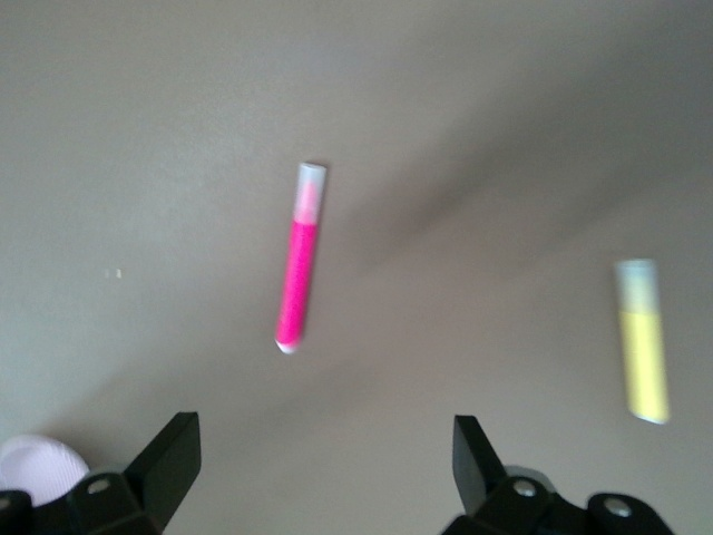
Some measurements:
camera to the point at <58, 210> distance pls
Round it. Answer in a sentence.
The depth of the point at <58, 210> is 29 cm.
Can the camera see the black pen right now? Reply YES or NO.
NO
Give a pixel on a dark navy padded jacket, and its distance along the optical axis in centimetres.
This photo doesn't show any dark navy padded jacket.
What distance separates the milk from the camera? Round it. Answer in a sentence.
I can't tell, because I don't see any milk.
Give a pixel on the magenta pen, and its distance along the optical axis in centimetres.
<299, 259>, 30 cm
